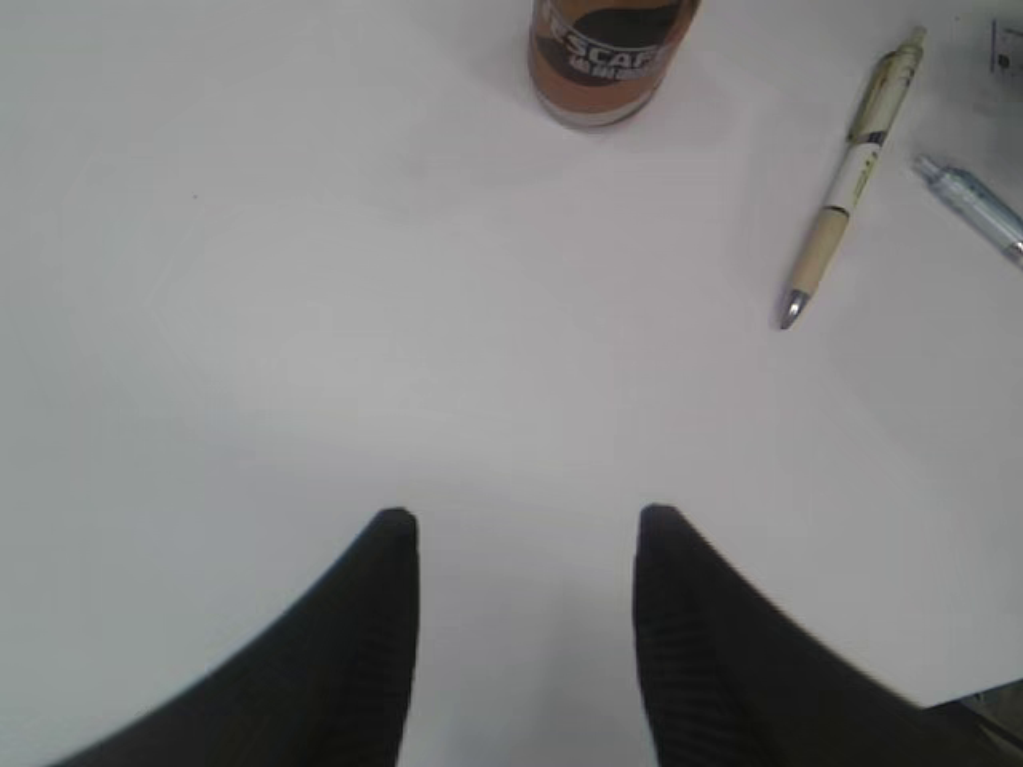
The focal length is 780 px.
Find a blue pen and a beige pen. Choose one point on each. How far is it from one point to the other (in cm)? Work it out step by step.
Blue pen: at (979, 213), depth ≈ 34.1 cm
Beige pen: at (847, 168), depth ≈ 33.8 cm
Difference across the image ≈ 6.0 cm
Depth difference = 34.1 − 33.8 = 0.3 cm
Distance = √(difference across the image² + depth difference²) = √(6.0² + 0.3²) = 6.0 cm
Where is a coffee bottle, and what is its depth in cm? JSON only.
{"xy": [608, 55], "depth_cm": 27.4}
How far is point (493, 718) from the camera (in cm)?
30.1
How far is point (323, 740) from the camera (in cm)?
6.8
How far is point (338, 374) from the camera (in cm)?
31.6
